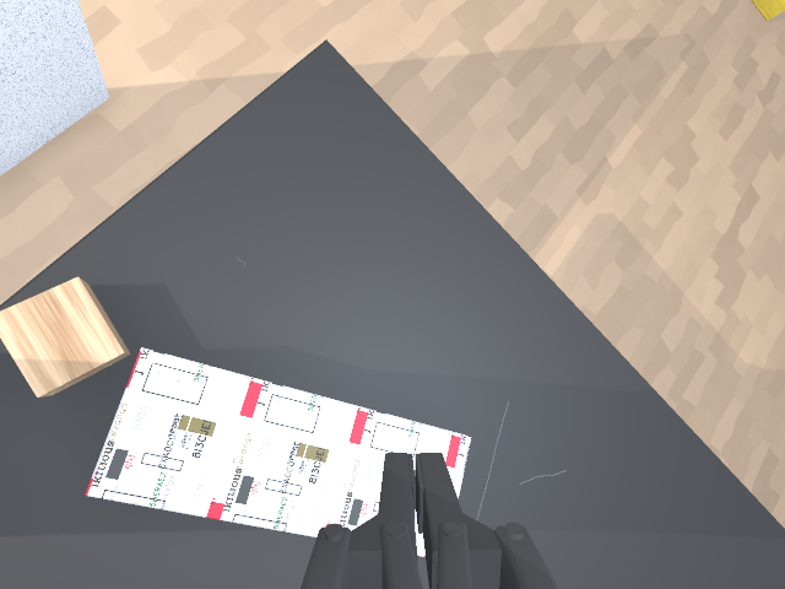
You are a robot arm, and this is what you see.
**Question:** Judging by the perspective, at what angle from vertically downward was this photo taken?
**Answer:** About 22 degrees.

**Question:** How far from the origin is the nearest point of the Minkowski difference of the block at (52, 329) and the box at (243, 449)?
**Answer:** About 0.010 meters.

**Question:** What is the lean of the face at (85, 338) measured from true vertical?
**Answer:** About 90 degrees.

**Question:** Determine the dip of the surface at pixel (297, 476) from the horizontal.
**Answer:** About 0 degrees.

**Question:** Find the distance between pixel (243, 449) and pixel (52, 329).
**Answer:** About 0.117 meters.

